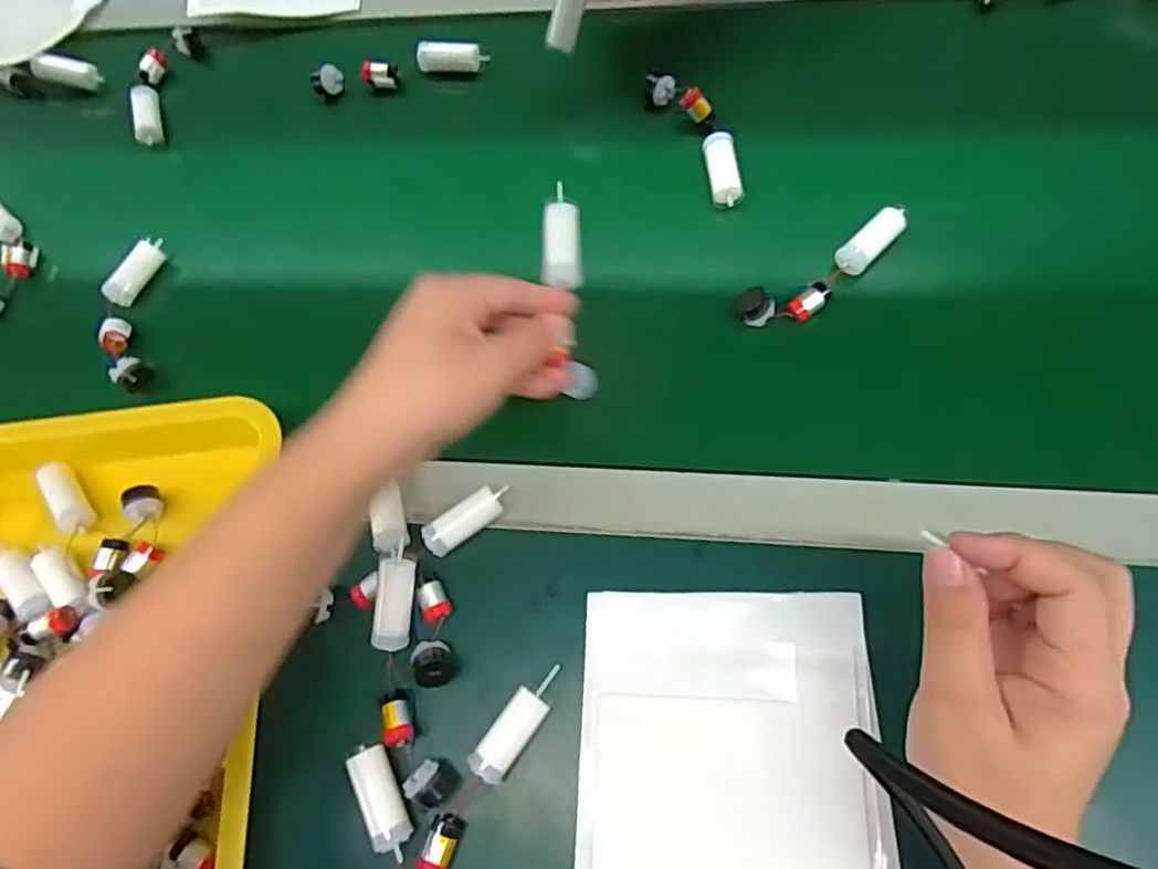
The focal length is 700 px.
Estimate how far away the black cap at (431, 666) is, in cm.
38.6
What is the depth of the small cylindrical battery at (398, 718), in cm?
37.8
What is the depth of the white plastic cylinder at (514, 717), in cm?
36.8
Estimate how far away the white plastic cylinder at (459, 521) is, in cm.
41.7
